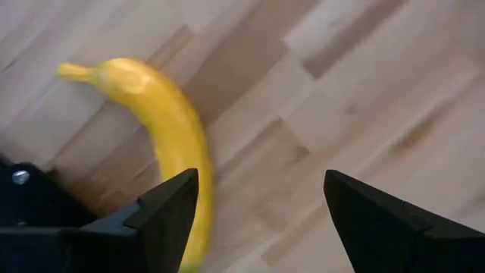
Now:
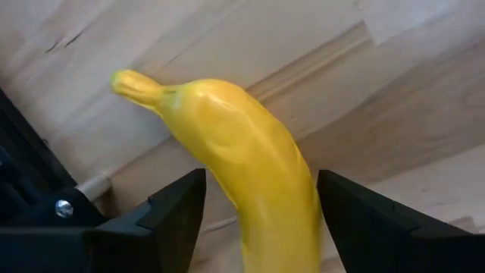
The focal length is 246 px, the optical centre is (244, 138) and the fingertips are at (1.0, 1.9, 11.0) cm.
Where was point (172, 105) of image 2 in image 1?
[101, 76]
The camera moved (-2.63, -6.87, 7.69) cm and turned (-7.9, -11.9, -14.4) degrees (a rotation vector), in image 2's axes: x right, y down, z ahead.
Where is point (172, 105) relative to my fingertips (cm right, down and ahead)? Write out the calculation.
Same point in image 1: (101, 76)
Lens distortion: small
Corrected for the turn = (101, 76) rotated by (7.9, 11.9, 14.4) degrees = (180, 19)
Disparity in y = 19 - 105 = -86 px
Pixels from centre = 19 - 138 = -119 px
Depth = (focal length * move down - pixels from centre * move ahead) / disparity = (246 * (-6.87) - (-119) * 7.69) / (-86) = (-1690.02 - (-915.11)) / (-86) = -774.91 / (-86) = 9.0 cm
Right of the camera = (x - centre x) * depth / focal length = (172 - 244) * 9.0 / 246 = -2.6 cm
Down from the camera = (y - centre y) * depth / focal length = (105 - 138) * 9.0 / 246 = -1.2 cm
Offset = (right, down, depth) - fingertips = (-2.6, -1.2, 9.0) - (1.0, 1.9, 11.0) = (-3.6, -3.1, -2.0) cm
Between the fingers? no
